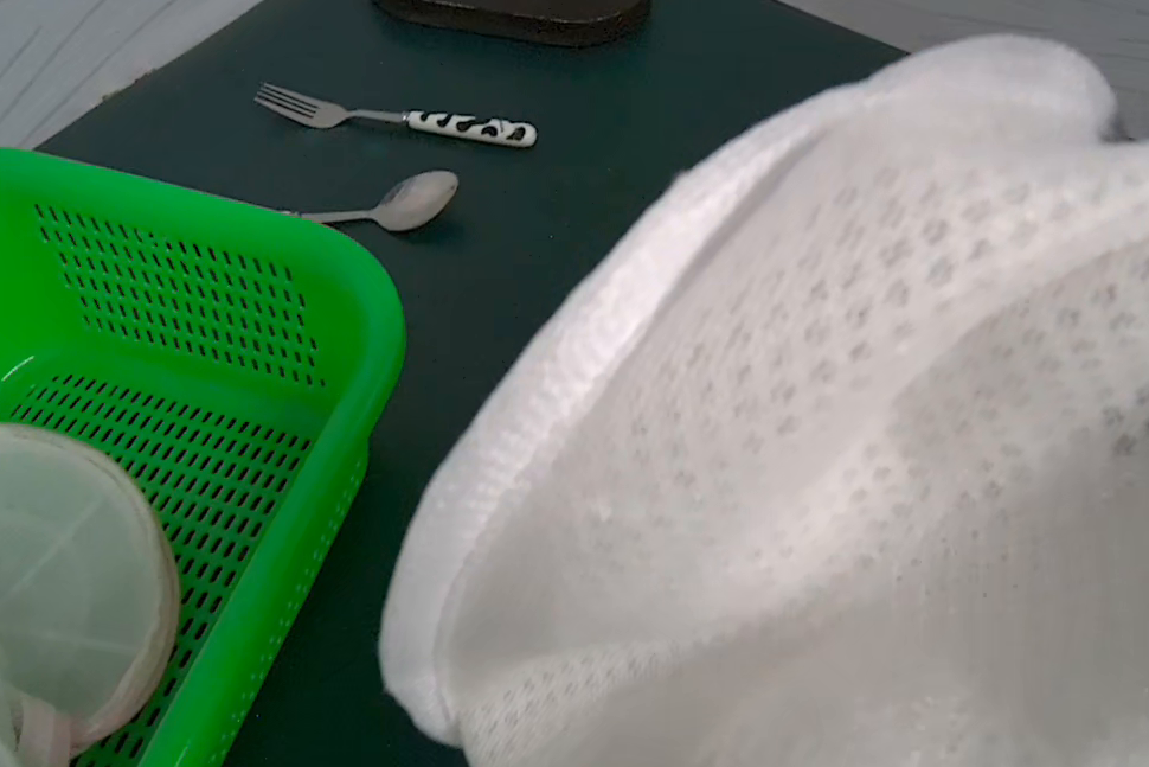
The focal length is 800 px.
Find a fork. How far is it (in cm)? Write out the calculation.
Position in the image: (313, 112)
Edges: (257, 100), (533, 142)
Apparent size = sqrt((533 - 257)^2 + (142 - 100)^2) = 279 px
Real size: about 18.5 cm
Distance = focal length * real size / apparent size = 800 * 18.5 / 279 = 53.0 cm
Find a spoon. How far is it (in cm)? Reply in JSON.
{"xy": [416, 200], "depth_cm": 46.4}
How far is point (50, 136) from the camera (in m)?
0.523
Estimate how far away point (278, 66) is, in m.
0.546
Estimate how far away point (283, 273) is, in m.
0.343
